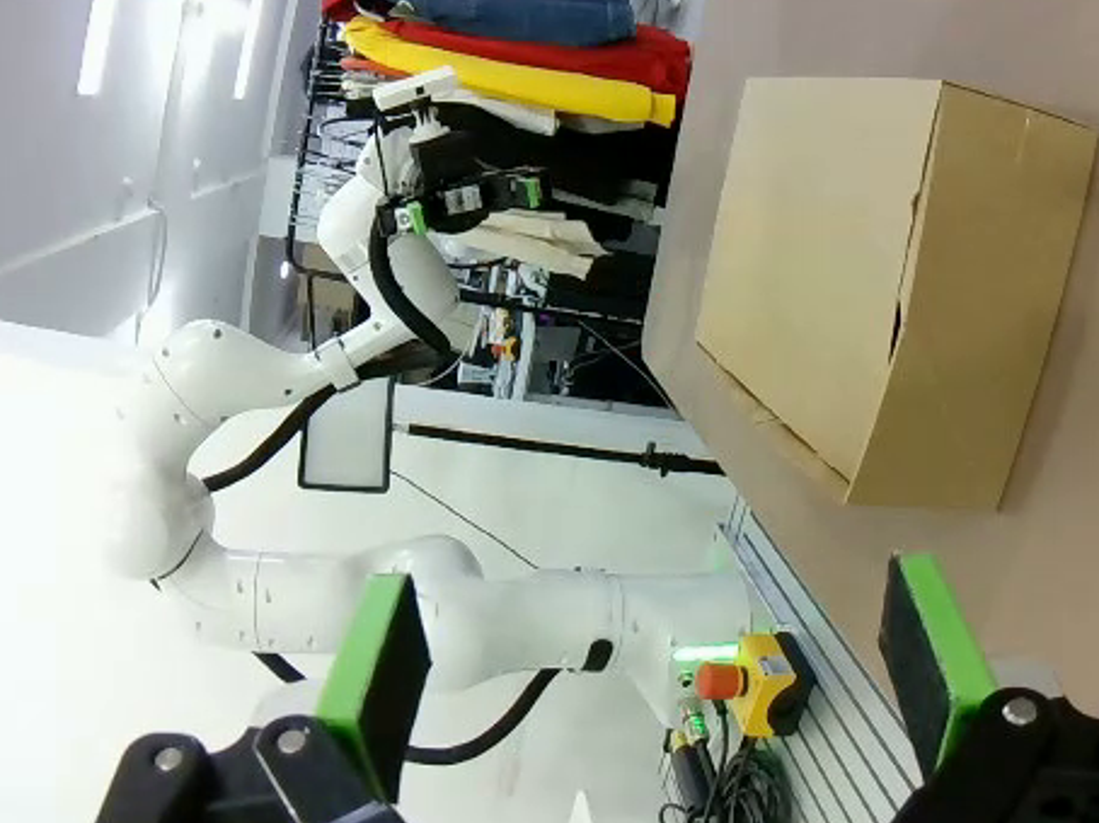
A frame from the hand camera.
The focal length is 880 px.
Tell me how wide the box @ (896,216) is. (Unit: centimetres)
17.2 centimetres

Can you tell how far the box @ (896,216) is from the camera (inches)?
13.6 inches

